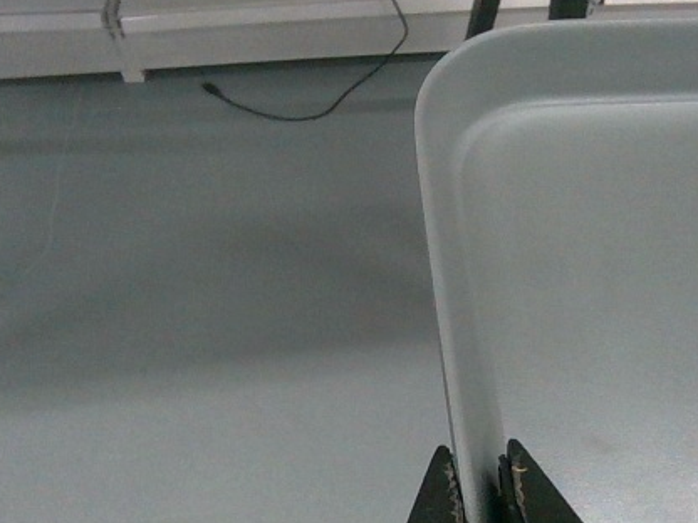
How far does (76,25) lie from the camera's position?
53.91 inches

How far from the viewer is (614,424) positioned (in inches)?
4.01

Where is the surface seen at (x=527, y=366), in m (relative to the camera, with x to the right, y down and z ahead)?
(0.030, 0.018, 0.111)

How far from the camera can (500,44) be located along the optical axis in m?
0.145

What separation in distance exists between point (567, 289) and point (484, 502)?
0.050 meters

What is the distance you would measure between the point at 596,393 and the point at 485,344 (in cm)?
2.0

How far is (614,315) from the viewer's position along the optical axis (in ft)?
0.383

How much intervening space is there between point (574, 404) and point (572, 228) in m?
0.040

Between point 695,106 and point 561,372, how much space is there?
83mm

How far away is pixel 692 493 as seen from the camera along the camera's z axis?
94 mm

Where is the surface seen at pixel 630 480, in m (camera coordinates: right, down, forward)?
(0.042, 0.033, 0.097)

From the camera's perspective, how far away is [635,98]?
0.152 m

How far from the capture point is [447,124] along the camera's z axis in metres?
0.144

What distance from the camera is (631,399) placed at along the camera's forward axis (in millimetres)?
104

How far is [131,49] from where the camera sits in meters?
1.428

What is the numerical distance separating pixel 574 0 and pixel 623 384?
79.2 cm

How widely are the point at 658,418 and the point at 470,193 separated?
0.191 ft

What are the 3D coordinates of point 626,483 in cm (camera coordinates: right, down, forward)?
(4.2, 3.4, 9.6)
